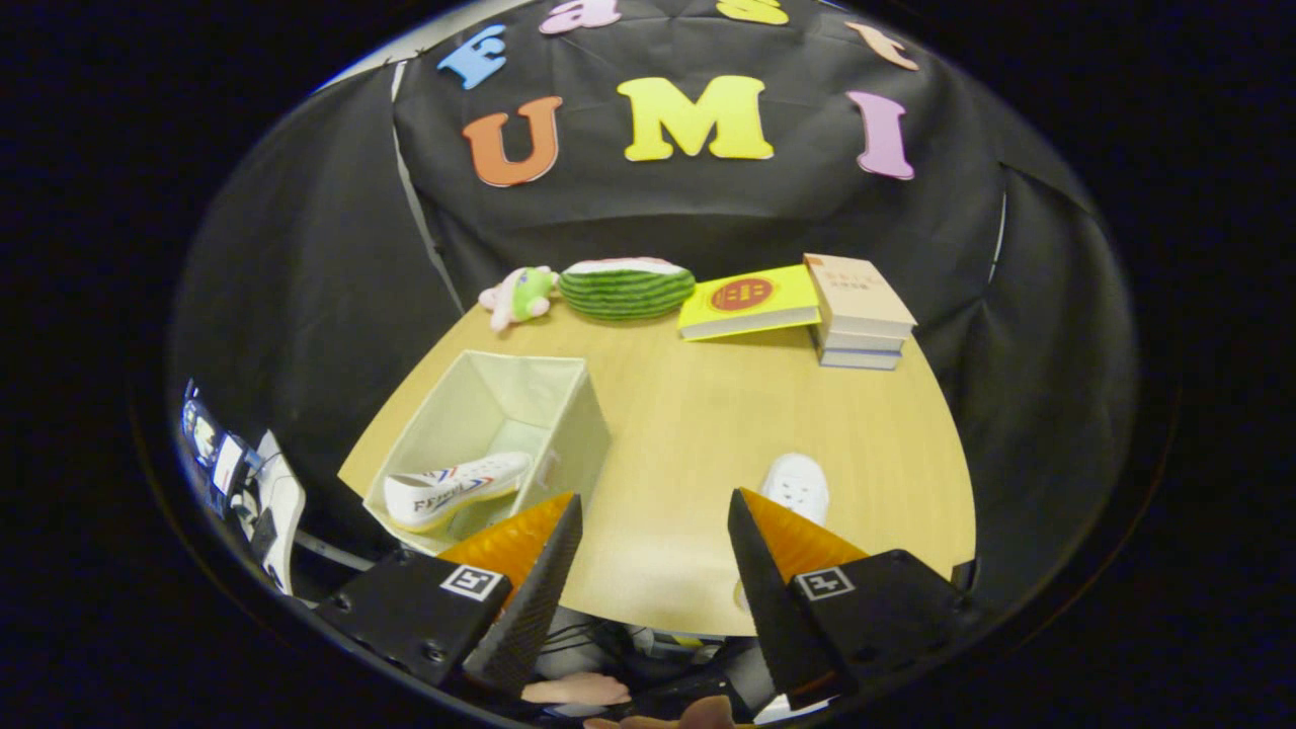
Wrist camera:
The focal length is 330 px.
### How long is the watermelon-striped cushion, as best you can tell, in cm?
29.0

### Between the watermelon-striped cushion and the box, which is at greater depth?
watermelon-striped cushion

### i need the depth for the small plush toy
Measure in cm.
69.6

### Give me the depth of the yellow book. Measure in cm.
60.0

